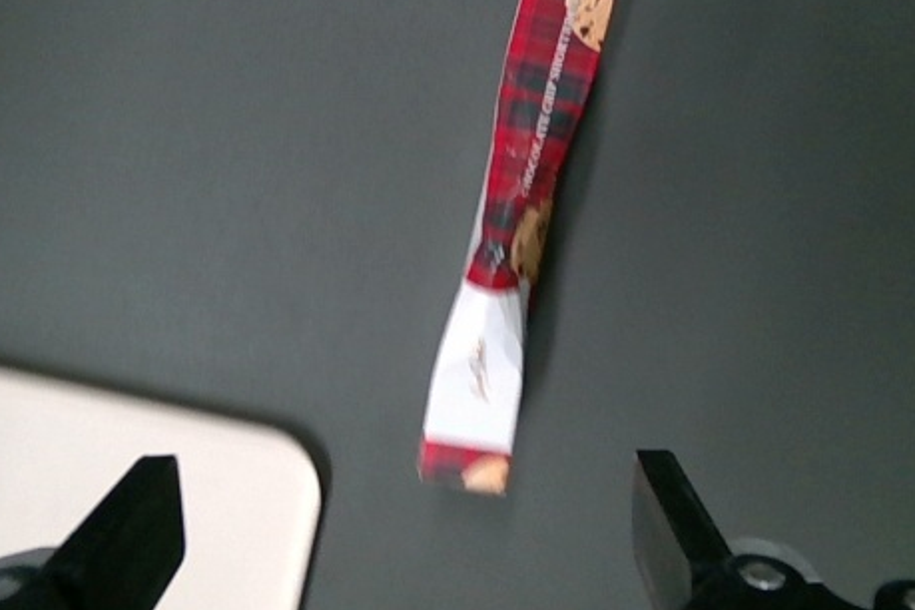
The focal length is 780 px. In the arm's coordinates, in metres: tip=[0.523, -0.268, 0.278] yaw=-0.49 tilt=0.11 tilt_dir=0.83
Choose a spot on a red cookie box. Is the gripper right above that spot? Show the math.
Red cookie box: pixel (519, 222)
Spot straight below the gripper: (421, 269)
Offset right in the image ~ 0.049 m
Offset up in the image ~ 0.031 m
Image right, in the arm's axes = (cos(yaw), sin(yaw)) = (cos(-0.49), sin(-0.49)) = (0.882, -0.471)
Image up, in the arm's axes = (-sin(yaw), cos(yaw)) = (0.471, 0.882)
Move = offset right * image right + offset up * image up = 0.049 * (0.882, -0.471) + 0.031 * (0.471, 0.882) = (0.058, 0.004) m
New position = tip + move = (0.523, -0.268) + (0.058, 0.004) = (0.581, -0.264) m
Distance to move = sqrt(0.058**2 + 0.004**2) = 0.058 m
Lined up (within 0.02 m)? 0.058 >= 0.02, so no
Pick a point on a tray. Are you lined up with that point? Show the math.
Tray: pixel (54, 487)
Spot straight below the gripper: (421, 269)
Offset right in the image ~ -0.218 m
Offset up in the image ~ -0.125 m
Image right, in the arm's axes = (cos(yaw), sin(yaw)) = (cos(-0.49), sin(-0.49)) = (0.882, -0.471)
Image up, in the arm's axes = (-sin(yaw), cos(yaw)) = (0.471, 0.882)
Move = offset right * image right + offset up * image up = -0.218 * (0.882, -0.471) + (-0.125) * (0.471, 0.882) = (-0.251, -0.008) m
New position = tip + move = (0.523, -0.268) + (-0.251, -0.008) = (0.272, -0.276) m
Distance to move = sqrt((-0.251)**2 + (-0.008)**2) = 0.251 m
Lined up (within 0.02 m)? 0.251 >= 0.02, so no
